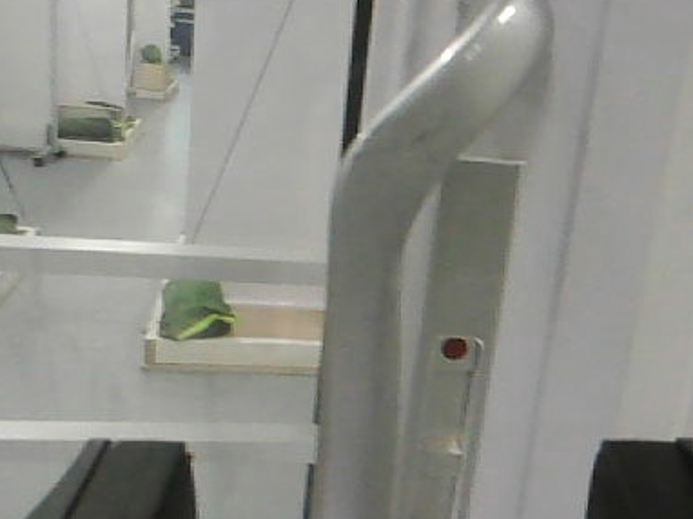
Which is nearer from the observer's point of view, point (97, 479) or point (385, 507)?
point (97, 479)

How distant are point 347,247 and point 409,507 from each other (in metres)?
0.117

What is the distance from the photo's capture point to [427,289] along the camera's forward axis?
0.981ft

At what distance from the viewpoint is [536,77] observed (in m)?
0.286

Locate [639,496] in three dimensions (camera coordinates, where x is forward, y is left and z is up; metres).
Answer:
(0.096, -0.032, -0.026)

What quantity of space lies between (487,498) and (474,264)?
90 mm

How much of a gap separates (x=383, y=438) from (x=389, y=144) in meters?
0.090

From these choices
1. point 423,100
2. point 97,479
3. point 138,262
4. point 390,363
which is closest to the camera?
point 97,479

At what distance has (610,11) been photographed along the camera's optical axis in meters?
0.281

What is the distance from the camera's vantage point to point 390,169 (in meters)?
0.238

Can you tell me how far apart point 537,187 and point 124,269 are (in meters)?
0.147

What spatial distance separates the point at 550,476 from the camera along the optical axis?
32.4 cm

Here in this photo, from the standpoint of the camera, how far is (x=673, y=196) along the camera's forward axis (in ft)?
0.998

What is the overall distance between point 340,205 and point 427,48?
0.223 ft

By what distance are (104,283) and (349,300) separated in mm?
111

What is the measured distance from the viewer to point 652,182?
0.300m

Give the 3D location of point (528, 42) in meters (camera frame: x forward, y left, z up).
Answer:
(0.252, -0.051, 0.061)

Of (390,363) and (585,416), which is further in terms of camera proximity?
(585,416)

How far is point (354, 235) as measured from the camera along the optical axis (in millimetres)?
243

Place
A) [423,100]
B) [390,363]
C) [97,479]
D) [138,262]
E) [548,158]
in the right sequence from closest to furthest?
[97,479] → [423,100] → [390,363] → [548,158] → [138,262]

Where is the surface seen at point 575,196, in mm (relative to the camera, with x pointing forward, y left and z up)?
(296, -76, 21)

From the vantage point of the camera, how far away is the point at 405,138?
23.7cm

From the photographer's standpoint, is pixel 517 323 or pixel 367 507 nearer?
pixel 367 507
